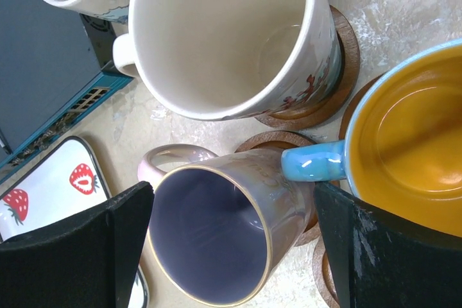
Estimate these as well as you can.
[request] Consider the white strawberry tray seen at column 61, row 187. Is the cream mug seen at column 235, row 59 to its right or its left in the image?
[reply] right
[request] The white strawberry tray seen at column 61, row 187 is where the coaster seen at column 296, row 119 has to end up. Which way does it move, left or right?
[reply] left
[request] Please state whether the white strawberry tray seen at column 61, row 187 is down or up from the cream mug seen at column 235, row 59 in the image frame.
[reply] down
